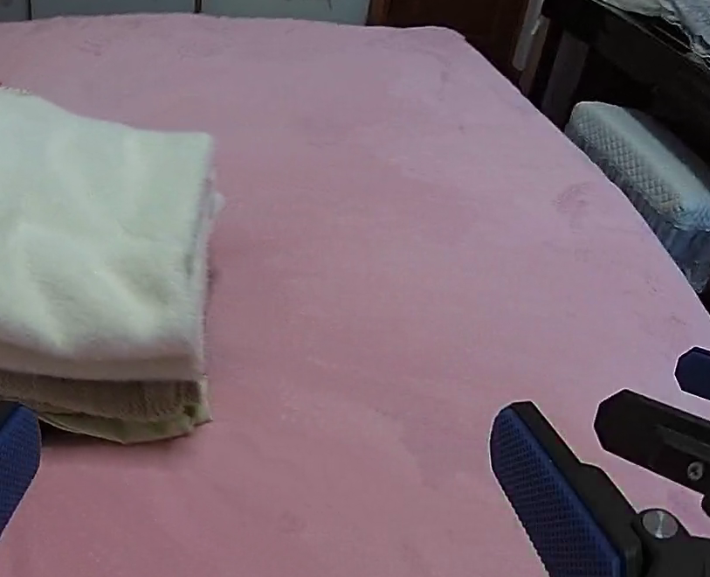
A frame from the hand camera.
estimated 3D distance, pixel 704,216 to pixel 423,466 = 114.2 cm
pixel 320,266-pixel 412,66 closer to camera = Pixel 320,266
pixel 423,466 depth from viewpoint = 44.2 cm
